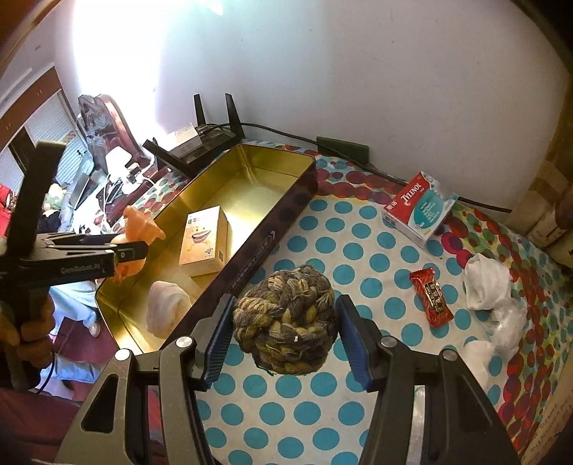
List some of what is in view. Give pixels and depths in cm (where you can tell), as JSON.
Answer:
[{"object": "red candy", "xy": [432, 297], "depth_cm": 17.8}, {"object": "red box", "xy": [417, 207], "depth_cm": 23.8}, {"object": "white bundles", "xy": [487, 282]}, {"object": "dotted cloth", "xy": [358, 250], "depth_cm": 24.6}, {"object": "white roll", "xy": [166, 311], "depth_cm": 18.8}]

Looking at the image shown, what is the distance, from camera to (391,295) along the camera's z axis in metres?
0.207

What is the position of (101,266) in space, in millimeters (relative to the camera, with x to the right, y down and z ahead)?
(-135, 17, 120)

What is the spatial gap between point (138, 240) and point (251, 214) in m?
0.161

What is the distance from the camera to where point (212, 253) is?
9.26 inches

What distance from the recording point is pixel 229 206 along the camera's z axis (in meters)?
0.325

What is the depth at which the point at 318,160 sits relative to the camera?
1.169ft

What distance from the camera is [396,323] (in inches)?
7.43

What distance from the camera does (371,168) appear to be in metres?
0.320

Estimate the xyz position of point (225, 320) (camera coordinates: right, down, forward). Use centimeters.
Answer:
(-2.8, 3.7, 9.7)

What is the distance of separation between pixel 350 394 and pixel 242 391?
0.102 metres

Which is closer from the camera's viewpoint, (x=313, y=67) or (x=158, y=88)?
(x=313, y=67)

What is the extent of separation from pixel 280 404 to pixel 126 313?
24.0cm

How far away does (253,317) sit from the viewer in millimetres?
91

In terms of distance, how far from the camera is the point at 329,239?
26.2cm

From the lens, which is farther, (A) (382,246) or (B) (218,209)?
(B) (218,209)

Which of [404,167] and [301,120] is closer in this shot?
[404,167]

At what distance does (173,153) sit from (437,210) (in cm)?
46.5
